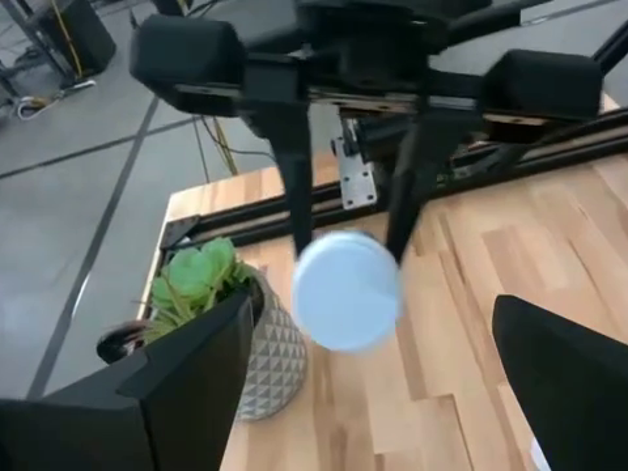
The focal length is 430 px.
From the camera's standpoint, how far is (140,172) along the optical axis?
265.8cm

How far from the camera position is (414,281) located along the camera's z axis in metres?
0.52

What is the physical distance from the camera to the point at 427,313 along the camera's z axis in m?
0.49

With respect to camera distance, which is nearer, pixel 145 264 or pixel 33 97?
pixel 145 264

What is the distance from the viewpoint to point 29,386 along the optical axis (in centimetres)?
174.9

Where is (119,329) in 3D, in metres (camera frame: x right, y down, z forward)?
(-0.257, 0.124, 0.573)

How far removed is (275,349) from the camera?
16.32 inches

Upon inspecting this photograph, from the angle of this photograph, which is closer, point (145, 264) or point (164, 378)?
point (164, 378)

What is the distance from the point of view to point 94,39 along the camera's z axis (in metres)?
3.91

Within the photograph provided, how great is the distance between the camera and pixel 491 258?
0.51m

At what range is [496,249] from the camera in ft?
1.70

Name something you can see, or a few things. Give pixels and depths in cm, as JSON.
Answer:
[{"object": "held bottle", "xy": [346, 291], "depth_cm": 13.6}]

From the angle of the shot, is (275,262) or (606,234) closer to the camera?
(606,234)

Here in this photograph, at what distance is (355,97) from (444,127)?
44mm

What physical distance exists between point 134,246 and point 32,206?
3.566 feet

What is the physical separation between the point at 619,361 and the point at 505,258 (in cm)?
47.5

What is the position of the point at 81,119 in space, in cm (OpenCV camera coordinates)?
(-185.3, -92.7, 347.3)

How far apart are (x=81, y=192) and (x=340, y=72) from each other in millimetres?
2895
